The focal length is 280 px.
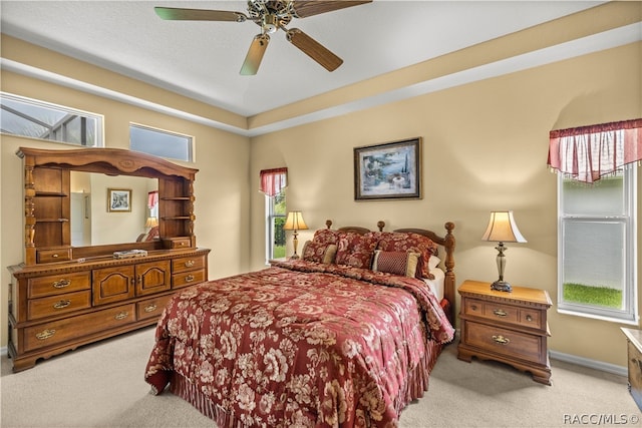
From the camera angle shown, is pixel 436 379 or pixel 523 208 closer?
pixel 436 379

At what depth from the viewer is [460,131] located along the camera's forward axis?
122 inches

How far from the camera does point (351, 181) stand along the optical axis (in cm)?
395

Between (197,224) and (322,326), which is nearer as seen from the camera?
(322,326)

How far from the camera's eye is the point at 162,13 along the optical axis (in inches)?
67.2

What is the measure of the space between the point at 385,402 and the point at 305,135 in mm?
3774

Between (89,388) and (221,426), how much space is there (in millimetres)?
1276

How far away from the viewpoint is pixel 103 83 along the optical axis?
3104 millimetres

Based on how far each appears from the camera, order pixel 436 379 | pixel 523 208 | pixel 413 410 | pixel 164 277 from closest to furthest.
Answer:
pixel 413 410, pixel 436 379, pixel 523 208, pixel 164 277

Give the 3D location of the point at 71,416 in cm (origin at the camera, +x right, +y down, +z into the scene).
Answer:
(-172, 140, 189)

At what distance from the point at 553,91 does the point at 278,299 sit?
313 cm

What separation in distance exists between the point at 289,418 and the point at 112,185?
339cm

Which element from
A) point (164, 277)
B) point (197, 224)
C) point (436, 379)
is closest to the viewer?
point (436, 379)

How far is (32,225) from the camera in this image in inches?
104

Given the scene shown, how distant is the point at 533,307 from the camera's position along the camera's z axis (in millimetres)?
2268

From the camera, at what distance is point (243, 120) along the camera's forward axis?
475 cm

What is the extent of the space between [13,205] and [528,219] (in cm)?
513

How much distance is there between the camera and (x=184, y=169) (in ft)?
12.6

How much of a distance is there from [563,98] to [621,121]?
482mm

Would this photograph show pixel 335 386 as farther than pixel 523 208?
No

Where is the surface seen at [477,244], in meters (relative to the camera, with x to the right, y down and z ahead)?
(1.71, 0.33, 2.99)

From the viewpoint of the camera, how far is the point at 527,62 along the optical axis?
2625 millimetres

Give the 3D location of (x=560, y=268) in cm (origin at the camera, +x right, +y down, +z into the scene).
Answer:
(227, 51, 261)
